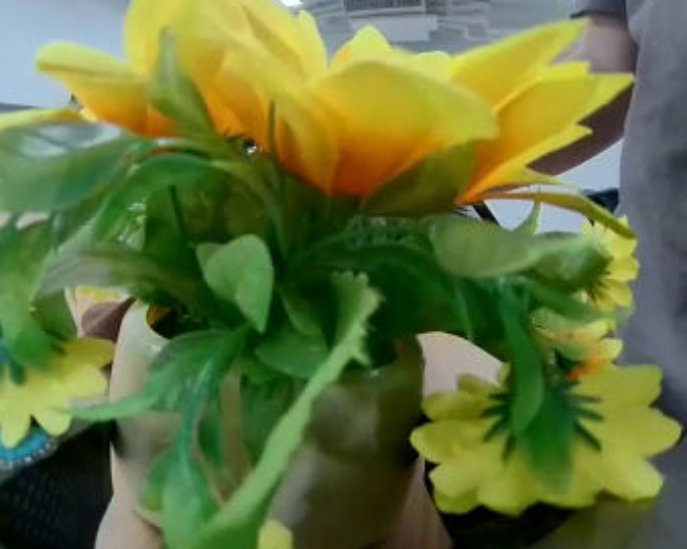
What is the distance between the camera and the surface at (466, 23)? (Unit: m)
2.76m
What is the distance between the camera and the surface at (37, 100)? (Unit: m)
1.55m
What is the distance between the camera and the surface at (55, 96)? (Unit: m)
1.70m
What is the distance between the camera and the surface at (13, 98)? (Unit: m)
1.35m
